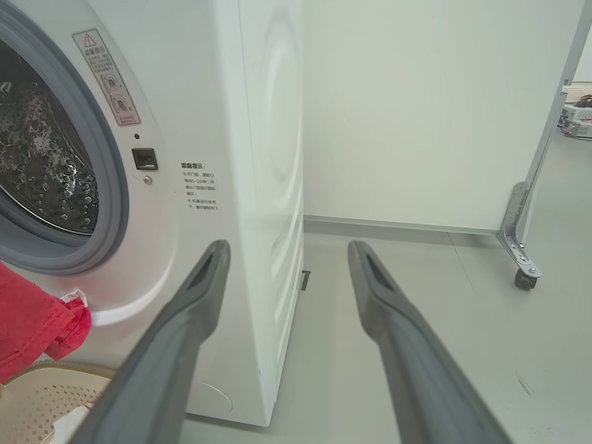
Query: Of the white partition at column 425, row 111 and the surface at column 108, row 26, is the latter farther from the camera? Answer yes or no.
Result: no
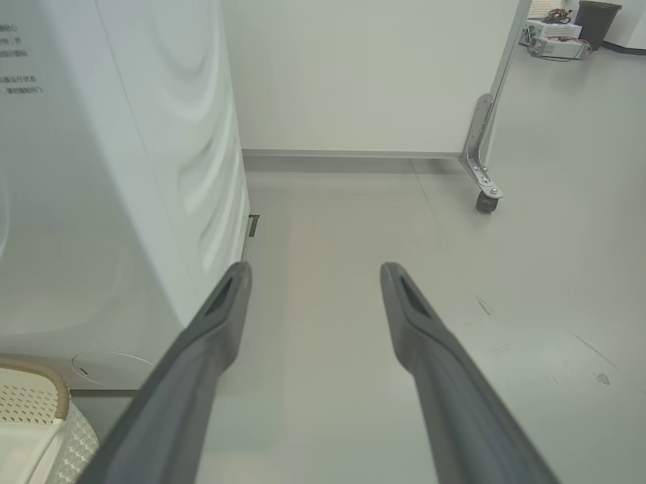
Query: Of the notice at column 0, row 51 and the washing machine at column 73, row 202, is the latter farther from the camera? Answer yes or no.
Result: yes
